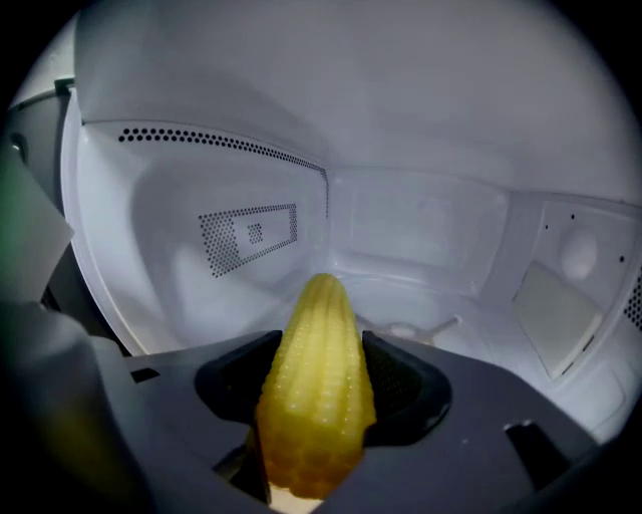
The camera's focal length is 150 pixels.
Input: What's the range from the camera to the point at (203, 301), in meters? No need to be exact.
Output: roughly 0.11 m
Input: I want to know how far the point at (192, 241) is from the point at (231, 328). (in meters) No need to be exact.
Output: roughly 0.10 m
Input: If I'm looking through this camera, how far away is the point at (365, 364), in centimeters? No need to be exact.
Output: roughly 8 cm
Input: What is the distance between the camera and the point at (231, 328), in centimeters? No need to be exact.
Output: roughly 14 cm
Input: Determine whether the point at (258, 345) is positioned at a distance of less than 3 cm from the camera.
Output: no
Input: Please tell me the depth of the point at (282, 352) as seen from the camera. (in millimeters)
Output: roughly 75 mm
